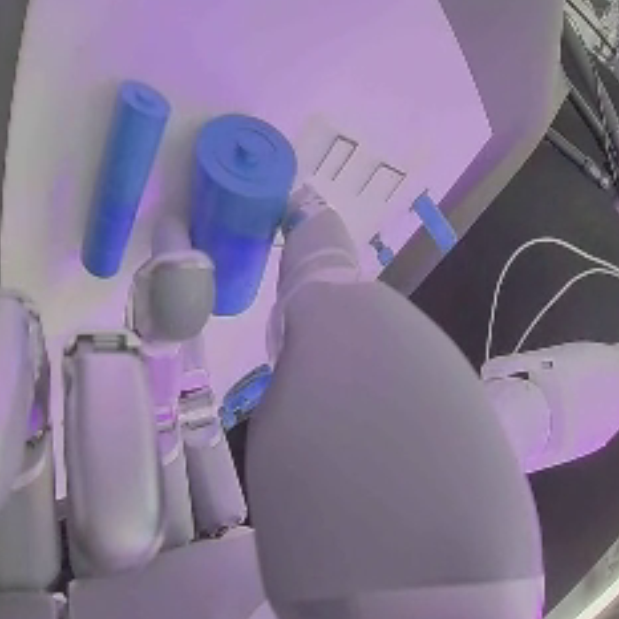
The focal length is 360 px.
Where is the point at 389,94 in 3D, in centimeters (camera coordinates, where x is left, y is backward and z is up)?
(-4.1, -16.5, 8.4)

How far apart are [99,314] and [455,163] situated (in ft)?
0.999

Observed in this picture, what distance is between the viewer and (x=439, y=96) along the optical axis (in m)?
0.203

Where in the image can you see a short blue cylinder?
(237,195)

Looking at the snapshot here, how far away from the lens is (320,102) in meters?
0.137

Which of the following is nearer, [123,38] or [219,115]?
[123,38]

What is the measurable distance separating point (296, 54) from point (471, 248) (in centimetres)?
72.2

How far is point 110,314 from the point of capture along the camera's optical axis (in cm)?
14.0

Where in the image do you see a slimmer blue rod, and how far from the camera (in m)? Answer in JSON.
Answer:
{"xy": [123, 171], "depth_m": 0.082}

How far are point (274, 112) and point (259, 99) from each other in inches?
0.41

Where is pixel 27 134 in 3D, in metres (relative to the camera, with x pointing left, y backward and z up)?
(0.069, -0.068, 0.036)

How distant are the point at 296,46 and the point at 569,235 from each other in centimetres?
76.4

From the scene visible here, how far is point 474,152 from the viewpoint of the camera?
1.094ft

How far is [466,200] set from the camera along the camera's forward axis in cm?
47.4

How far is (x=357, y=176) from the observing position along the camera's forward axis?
0.169 metres

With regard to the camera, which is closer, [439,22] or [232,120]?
[232,120]

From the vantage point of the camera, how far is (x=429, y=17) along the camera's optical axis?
143 millimetres

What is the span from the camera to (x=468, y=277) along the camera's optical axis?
2.493 feet

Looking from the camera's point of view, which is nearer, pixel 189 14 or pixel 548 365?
pixel 189 14
